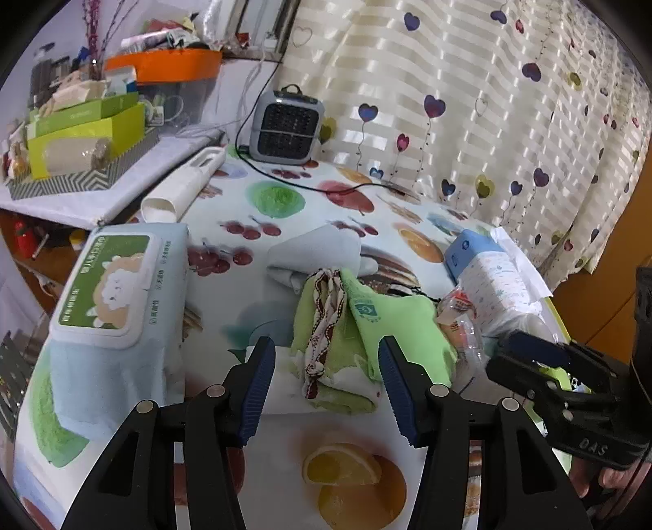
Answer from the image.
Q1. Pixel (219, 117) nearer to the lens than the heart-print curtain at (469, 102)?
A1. no

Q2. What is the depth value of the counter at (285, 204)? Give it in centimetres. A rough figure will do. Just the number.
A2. 33

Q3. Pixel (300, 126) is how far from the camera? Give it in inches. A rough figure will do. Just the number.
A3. 15

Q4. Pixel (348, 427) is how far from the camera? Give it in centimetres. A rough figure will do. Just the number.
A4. 15

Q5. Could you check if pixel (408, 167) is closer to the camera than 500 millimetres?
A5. no

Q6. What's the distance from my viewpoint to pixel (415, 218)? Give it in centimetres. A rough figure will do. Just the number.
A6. 42

